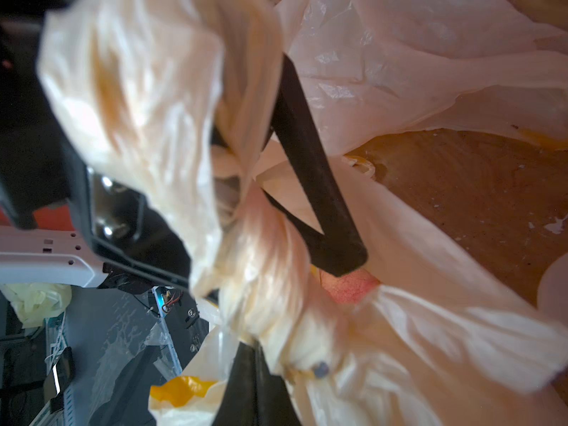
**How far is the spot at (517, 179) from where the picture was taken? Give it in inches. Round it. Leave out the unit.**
10

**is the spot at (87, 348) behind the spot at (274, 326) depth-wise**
Yes.

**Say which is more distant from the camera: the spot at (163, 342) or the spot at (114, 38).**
spot at (163, 342)

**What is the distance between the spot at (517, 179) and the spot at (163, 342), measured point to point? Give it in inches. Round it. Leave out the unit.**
21

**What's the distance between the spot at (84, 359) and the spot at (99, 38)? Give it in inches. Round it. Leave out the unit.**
29

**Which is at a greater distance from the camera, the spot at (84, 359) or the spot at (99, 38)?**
spot at (84, 359)

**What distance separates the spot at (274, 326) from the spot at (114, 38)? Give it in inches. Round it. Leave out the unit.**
3

